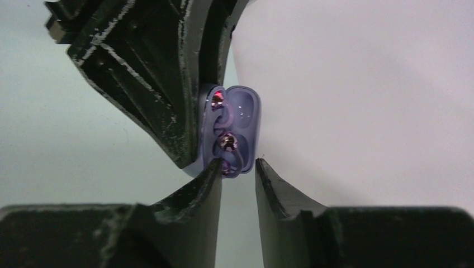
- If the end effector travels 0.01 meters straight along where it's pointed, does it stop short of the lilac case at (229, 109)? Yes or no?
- yes
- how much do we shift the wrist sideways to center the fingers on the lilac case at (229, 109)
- 0.005 meters left
